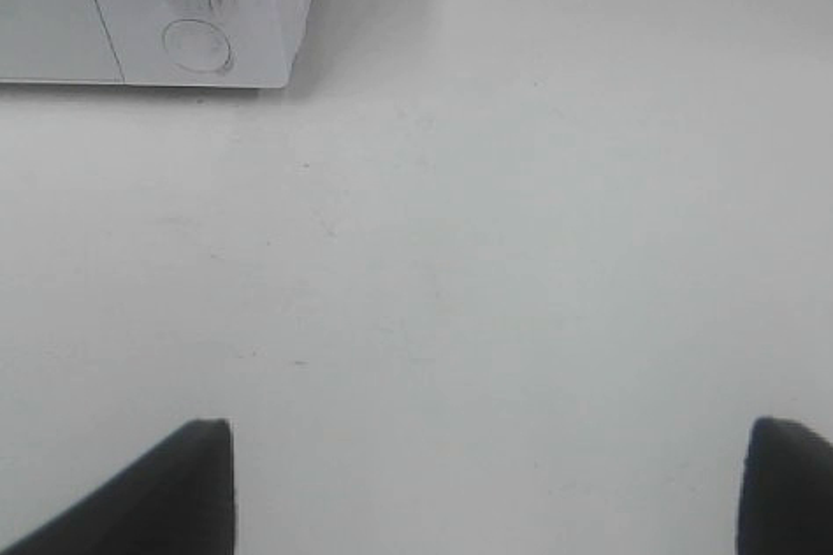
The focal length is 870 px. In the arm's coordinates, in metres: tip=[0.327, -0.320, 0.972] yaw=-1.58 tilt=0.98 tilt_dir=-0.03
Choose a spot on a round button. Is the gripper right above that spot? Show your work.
Round button: at (197, 46)
Where the gripper would land: below the picture
Gap right in the picture ≈ -0.147 m
Gap up in the picture ≈ 0.334 m
Picture right, in the arm's axes = (cos(yaw), sin(yaw)) = (cos(-1.58), sin(-1.58)) = (-0.009, -1.000)
Picture up, in the arm's axes = (-sin(yaw), cos(yaw)) = (1.000, -0.009)
Move = gap right × picture right + gap up × picture up = -0.147 × (-0.009, -1.000) + 0.334 × (1.000, -0.009) = (0.335, 0.144) m
New position = tip + move = (0.327, -0.320) + (0.335, 0.144) = (0.662, -0.176) m
Length of the move = √(0.335² + 0.144²) = 0.365 m
Lined up (within 0.02 m)? 0.365 ≥ 0.02, so no
